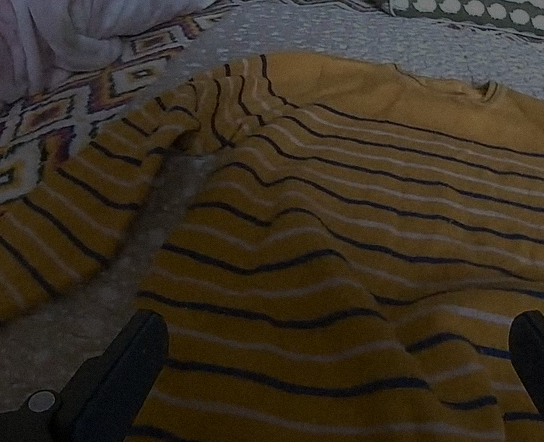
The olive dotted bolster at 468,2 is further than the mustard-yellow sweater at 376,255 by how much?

39.7 centimetres.

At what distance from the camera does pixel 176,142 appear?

35.6 centimetres.

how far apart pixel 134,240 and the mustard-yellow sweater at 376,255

17.0 centimetres.

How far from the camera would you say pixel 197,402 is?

18.0 centimetres.

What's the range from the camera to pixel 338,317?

20.8 centimetres.

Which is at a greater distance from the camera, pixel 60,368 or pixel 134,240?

Pixel 134,240.

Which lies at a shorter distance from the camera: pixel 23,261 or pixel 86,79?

Pixel 23,261.

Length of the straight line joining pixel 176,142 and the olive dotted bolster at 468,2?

66.4 centimetres.

